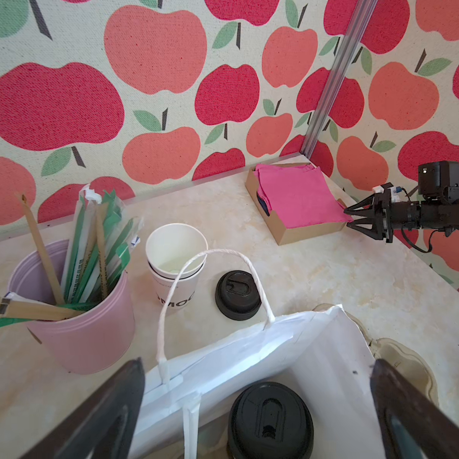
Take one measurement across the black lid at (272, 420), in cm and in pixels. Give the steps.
Actual span ~ 8.5 cm
Endpoints: (229, 420), (311, 420)
Span in the image = 311 - 229 = 82 px
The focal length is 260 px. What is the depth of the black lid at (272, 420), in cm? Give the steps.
Distance from the camera = focal length * actual span / span in the image = 260 * 8.5 / 82 = 27.0 cm
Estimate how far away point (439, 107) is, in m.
0.624
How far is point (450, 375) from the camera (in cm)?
49.7
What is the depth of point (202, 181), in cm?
70.9
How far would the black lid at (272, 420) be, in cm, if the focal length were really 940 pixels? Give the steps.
Distance from the camera = focal length * actual span / span in the image = 940 * 8.5 / 82 = 97.4 cm
